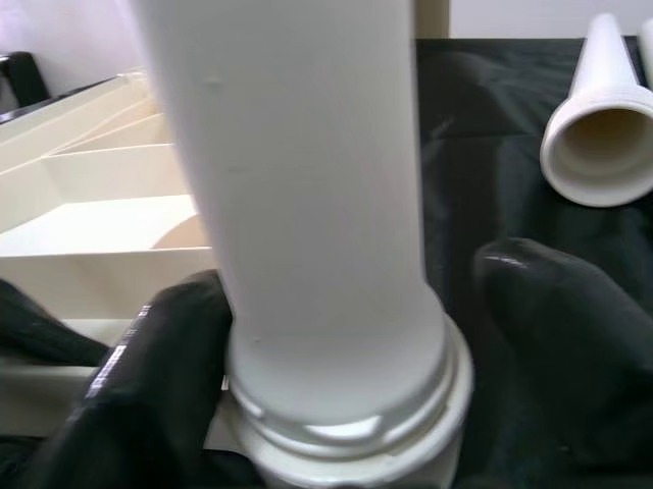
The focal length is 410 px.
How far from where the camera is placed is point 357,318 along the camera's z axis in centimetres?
6.4

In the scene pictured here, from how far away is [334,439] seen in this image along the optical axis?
6.8 centimetres

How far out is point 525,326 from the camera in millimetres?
75

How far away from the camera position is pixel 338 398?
6.7cm

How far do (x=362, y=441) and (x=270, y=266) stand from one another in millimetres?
33

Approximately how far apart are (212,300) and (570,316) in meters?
0.06

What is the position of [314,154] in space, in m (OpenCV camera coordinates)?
(-0.002, -0.011, 0.053)

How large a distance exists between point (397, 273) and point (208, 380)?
0.120ft

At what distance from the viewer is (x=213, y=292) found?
0.08 metres

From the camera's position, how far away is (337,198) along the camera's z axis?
5.5cm

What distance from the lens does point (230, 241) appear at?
0.06 meters

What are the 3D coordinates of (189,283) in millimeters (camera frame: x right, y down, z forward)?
(-27, 9, 81)

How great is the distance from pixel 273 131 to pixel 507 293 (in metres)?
0.06

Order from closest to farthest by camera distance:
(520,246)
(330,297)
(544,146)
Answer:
(330,297) < (520,246) < (544,146)

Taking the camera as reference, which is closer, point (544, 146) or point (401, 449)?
point (401, 449)

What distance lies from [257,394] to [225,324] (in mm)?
14

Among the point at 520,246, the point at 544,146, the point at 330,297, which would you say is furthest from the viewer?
the point at 544,146

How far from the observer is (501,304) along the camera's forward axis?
0.08 m

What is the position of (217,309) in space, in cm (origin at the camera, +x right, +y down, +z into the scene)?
(-2.0, 1.3, 7.6)

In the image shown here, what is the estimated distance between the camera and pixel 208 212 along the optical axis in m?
0.06

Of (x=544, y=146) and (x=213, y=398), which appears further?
(x=544, y=146)

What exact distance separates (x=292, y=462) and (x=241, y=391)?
0.01 m

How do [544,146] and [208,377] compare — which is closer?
[208,377]
